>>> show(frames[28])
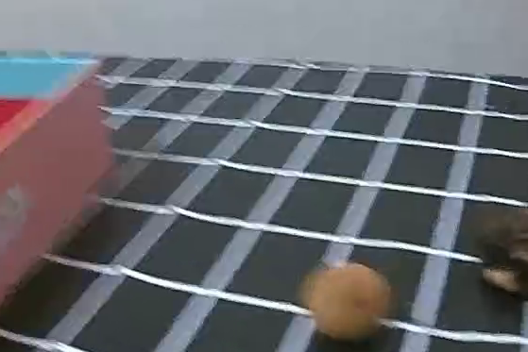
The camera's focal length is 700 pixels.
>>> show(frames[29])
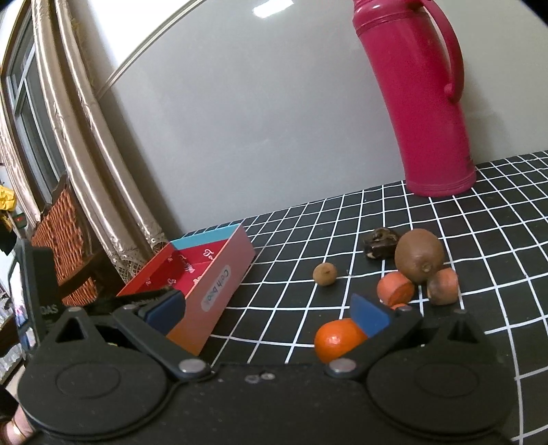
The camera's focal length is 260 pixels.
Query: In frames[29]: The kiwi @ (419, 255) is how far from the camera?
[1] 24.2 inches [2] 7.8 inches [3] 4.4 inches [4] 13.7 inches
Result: 2
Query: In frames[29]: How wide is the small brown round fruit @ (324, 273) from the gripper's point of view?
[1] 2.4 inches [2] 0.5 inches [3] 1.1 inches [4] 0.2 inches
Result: 3
